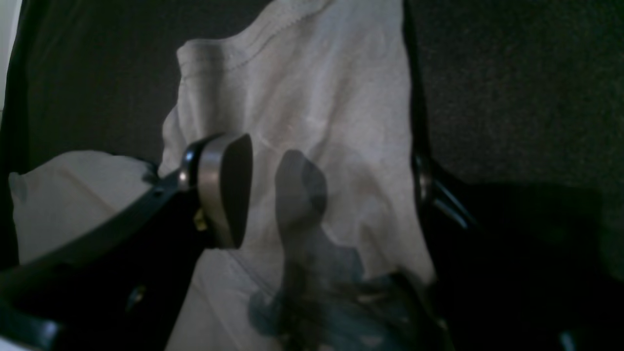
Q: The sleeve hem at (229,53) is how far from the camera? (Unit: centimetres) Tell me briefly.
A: Roughly 12.6 centimeters from the viewpoint.
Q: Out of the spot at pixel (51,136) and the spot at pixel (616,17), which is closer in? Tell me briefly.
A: the spot at pixel (616,17)
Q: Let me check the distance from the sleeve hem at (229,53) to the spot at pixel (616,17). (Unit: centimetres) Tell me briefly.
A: About 14.0 centimeters.
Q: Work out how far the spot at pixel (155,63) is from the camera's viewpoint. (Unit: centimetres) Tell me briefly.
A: Around 19.6 centimeters.
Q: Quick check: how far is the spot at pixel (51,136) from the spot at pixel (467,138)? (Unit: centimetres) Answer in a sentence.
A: They're about 42.3 centimeters apart.
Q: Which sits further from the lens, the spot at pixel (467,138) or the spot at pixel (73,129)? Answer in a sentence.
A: The spot at pixel (73,129) is farther.
